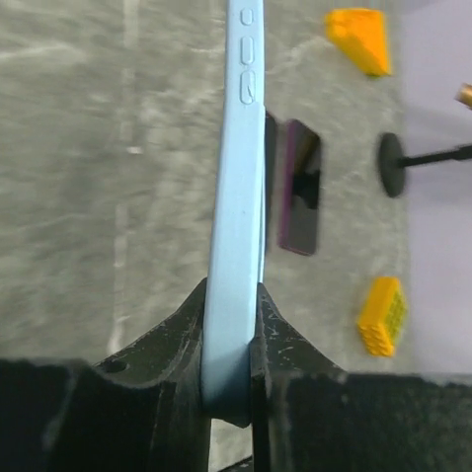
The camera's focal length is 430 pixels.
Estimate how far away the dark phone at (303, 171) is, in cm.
50.5
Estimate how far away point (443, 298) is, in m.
0.75
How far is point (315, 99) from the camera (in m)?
0.53
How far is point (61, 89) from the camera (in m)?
0.27
